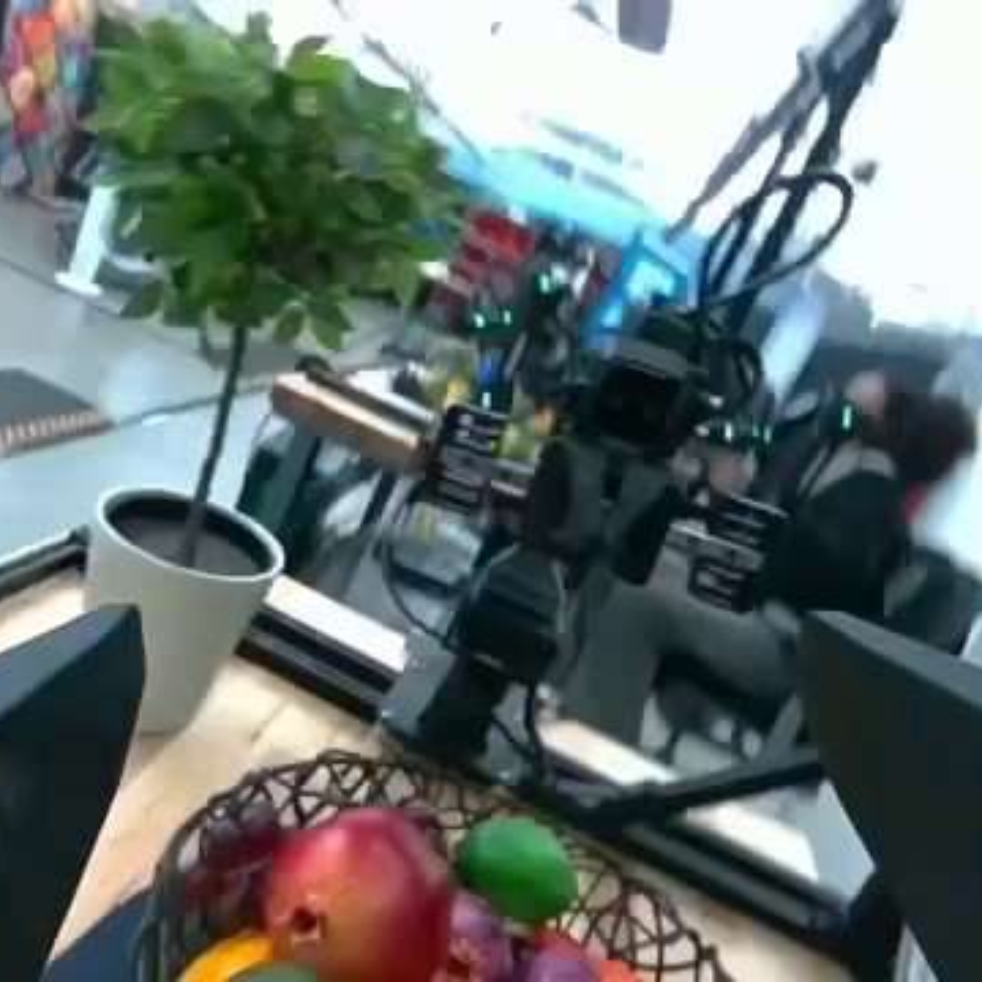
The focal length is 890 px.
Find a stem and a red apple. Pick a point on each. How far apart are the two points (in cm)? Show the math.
Stem: pixel (200, 492), depth ≈ 61.2 cm
Red apple: pixel (358, 890), depth ≈ 35.8 cm
Offset across the image ≈ 20.5 cm
Depth offset = 61.2 - 35.8 = 25.4 cm
Distance = √(offset across the image² + depth offset²) = √(20.5² + 25.4²) = 32.6 cm
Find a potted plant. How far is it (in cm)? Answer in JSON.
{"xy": [285, 186], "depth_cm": 46.3}
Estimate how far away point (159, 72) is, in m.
0.45
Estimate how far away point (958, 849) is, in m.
0.08
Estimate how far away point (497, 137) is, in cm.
482.3
